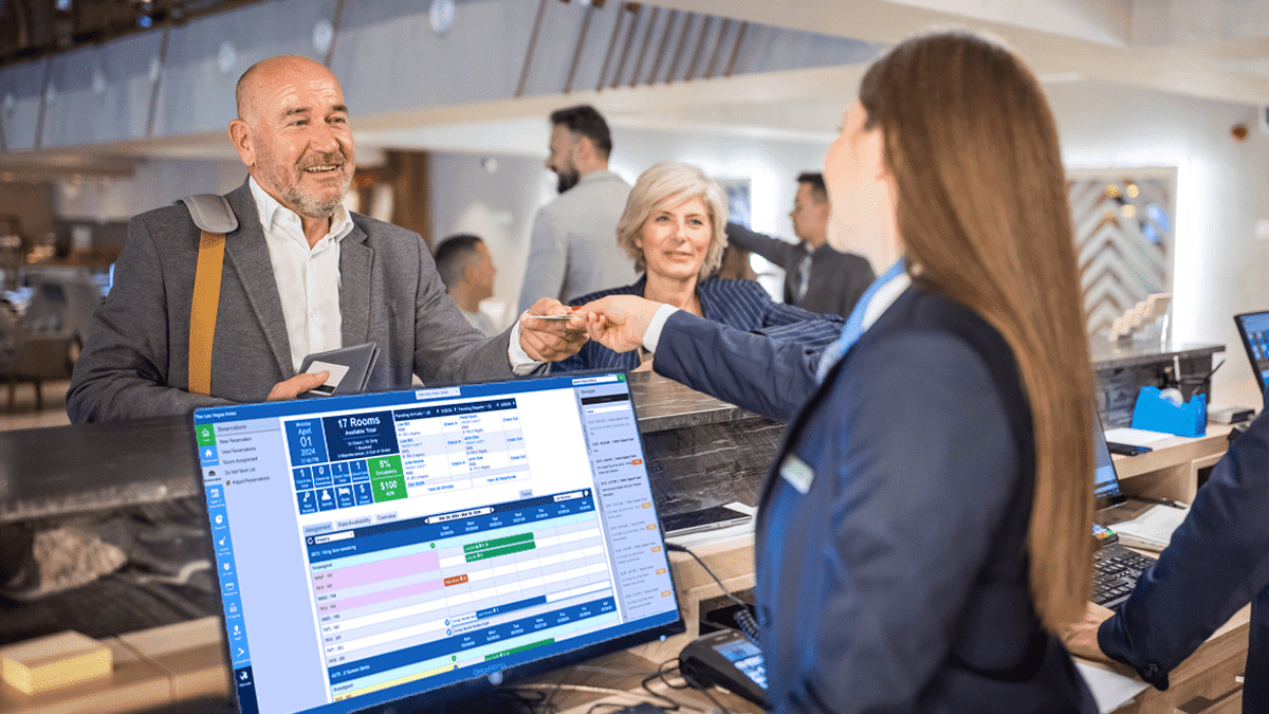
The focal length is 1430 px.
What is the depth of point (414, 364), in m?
2.266
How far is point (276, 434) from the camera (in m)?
1.478
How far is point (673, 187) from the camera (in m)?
2.966
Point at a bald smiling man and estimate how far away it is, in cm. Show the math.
Location: (287, 277)
Edges: (108, 296), (580, 319)
Size in pixels = √((580 - 108)² + (319 - 296)²) = 473 px
Actual size ≈ 70.0 cm
Depth = focal length · actual size / size in pixels = 1430 · 70.0 / 473 = 211.6 cm
